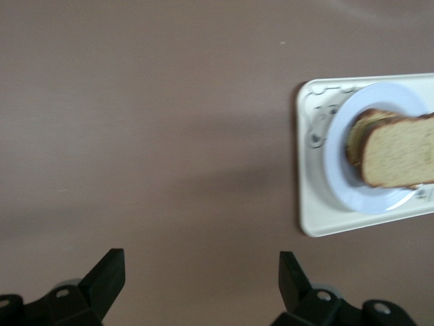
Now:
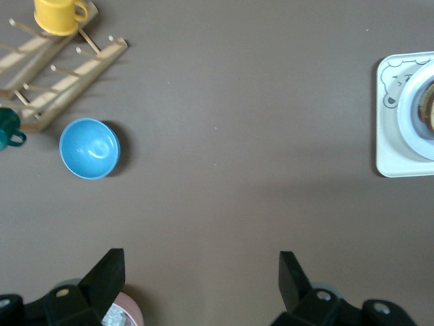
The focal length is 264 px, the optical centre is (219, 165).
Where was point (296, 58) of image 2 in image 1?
[188, 77]
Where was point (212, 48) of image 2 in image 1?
[42, 54]
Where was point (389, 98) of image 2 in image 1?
[312, 136]
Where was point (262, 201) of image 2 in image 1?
[151, 290]
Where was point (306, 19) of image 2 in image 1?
[199, 18]
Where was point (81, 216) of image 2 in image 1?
out of view
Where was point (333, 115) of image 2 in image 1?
[245, 160]
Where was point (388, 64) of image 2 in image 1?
[310, 91]
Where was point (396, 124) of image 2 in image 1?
[321, 168]
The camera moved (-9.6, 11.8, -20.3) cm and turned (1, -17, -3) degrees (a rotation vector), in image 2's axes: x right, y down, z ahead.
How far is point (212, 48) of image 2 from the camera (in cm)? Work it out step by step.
In image 1: (42, 54)
Lens distortion: small
Without the rotation = (42, 54) rotated by (-1, 17, 3) degrees = (145, 67)
Parallax in x = 145 - 212 = -67 px
Pixels from centre = 145 - 219 = -74 px
Depth = (focal length * move right - pixels from centre * move ahead) / parallax = (264 * (-9.6) - (-74) * (-20.3)) / (-67) = (-2534.4 - 1502.2) / (-67) = -4036.6 / (-67) = 60.2 cm
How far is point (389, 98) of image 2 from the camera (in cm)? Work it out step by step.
In image 1: (312, 136)
Lens distortion: small
Without the rotation = (312, 136) rotated by (-1, 17, 3) degrees = (415, 144)
Parallax in y = 144 - 98 = 46 px
Pixels from centre = 144 - 165 = -21 px
Depth = (focal length * move down - pixels from centre * move ahead) / parallax = (264 * 11.8 - (-21) * (-20.3)) / 46 = (3115.2 - 426.3) / 46 = 2688.9 / 46 = 58.5 cm
